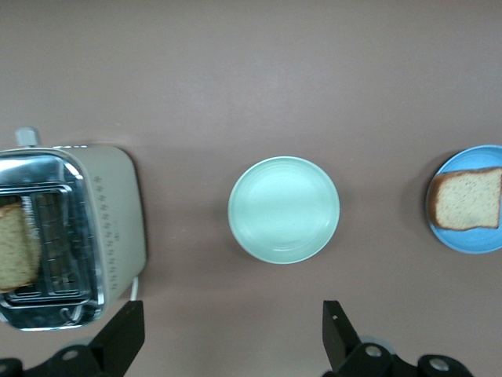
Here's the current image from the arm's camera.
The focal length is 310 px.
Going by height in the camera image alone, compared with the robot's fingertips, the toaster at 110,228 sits higher.
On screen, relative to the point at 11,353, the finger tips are higher.
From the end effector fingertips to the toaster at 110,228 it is 0.34 metres.
